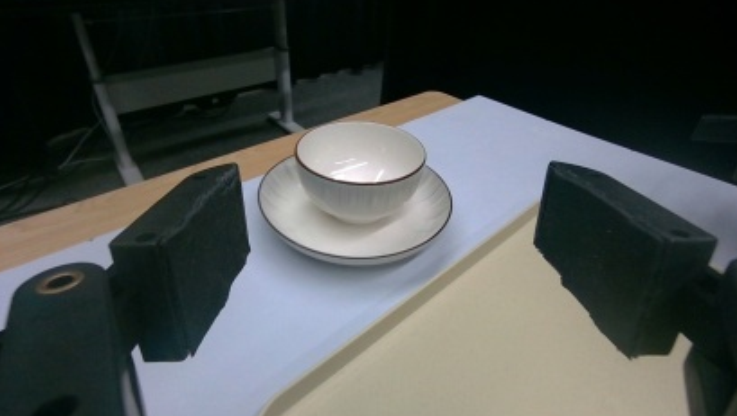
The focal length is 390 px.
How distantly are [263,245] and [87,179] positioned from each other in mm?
1641

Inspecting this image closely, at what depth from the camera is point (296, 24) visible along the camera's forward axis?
2.192 meters

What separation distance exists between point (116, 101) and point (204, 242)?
1722 mm

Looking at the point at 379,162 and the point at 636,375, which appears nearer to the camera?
the point at 636,375

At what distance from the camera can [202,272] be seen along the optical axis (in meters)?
0.080

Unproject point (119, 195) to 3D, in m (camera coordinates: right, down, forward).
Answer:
(-0.274, -0.014, 0.428)

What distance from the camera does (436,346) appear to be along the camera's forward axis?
274 millimetres

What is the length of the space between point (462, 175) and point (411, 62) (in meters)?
1.051

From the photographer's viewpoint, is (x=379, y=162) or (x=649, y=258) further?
(x=379, y=162)

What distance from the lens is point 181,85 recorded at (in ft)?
5.217

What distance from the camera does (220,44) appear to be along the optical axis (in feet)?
5.792

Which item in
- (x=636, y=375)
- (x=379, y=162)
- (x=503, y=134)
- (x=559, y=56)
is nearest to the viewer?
(x=636, y=375)

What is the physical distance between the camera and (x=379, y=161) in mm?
393

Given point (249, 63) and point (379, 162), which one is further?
point (249, 63)

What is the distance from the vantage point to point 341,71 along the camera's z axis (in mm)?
2603

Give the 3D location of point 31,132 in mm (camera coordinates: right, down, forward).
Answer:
(-1079, -243, 1239)

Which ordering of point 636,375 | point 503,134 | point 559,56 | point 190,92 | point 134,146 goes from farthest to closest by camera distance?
point 134,146 > point 190,92 > point 559,56 > point 503,134 > point 636,375

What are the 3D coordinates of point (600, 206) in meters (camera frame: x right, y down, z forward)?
(0.050, 0.000, 0.083)

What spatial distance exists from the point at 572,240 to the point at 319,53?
2528mm

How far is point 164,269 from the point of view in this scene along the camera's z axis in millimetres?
67

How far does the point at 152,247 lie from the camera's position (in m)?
0.065

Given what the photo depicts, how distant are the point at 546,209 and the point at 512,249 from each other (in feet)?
0.903

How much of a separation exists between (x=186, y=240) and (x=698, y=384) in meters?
0.092
